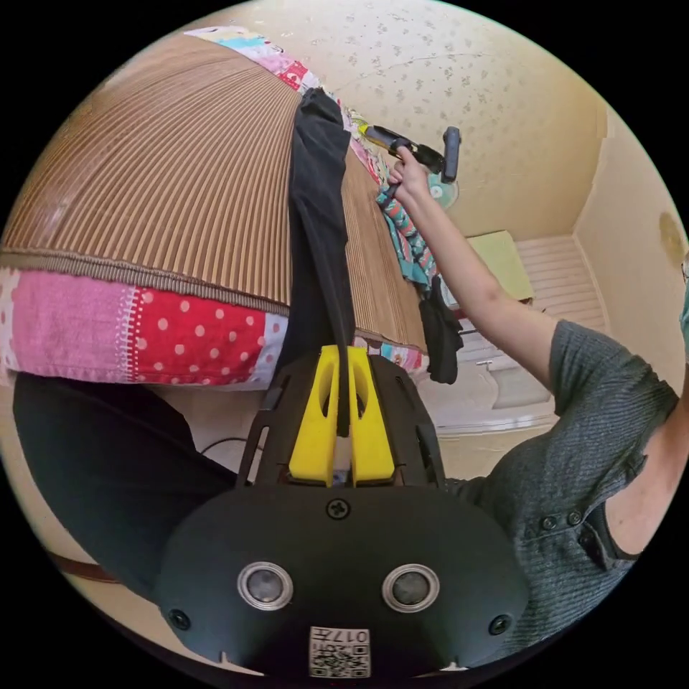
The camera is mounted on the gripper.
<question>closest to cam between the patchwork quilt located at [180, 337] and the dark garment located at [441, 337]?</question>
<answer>It's the patchwork quilt.</answer>
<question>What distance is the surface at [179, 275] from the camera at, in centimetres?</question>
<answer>Around 11.5 centimetres.</answer>
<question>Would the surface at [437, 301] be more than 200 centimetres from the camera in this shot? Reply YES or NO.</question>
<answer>NO</answer>
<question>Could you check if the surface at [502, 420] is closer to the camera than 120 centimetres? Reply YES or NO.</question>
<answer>NO</answer>
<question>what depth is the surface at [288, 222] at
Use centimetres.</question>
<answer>Around 22.5 centimetres.</answer>
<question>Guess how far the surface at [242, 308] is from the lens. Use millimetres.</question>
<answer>Close to 164 millimetres.</answer>
